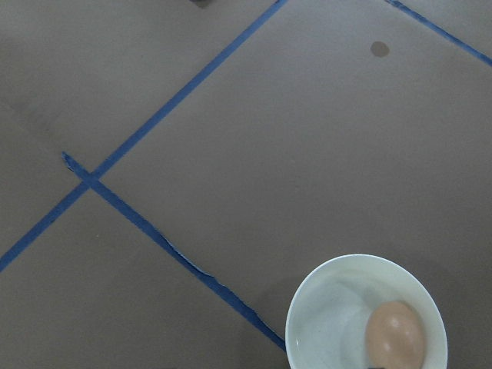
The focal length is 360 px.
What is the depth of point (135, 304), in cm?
30.0
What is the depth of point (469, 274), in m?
0.332
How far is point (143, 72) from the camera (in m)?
0.382
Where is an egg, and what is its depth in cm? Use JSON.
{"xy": [395, 336], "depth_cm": 28.2}
